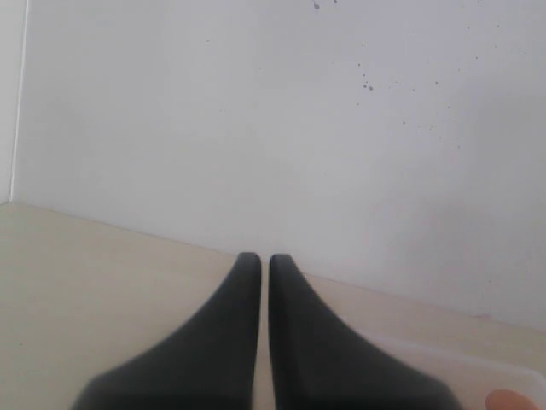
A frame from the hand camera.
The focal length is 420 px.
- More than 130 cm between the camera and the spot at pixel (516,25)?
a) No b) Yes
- a)
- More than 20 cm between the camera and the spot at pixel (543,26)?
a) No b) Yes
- b)
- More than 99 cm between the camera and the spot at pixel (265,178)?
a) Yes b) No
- b)
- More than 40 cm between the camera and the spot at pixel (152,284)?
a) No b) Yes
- b)
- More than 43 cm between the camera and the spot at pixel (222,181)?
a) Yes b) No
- a)
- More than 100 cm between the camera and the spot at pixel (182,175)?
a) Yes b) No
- b)
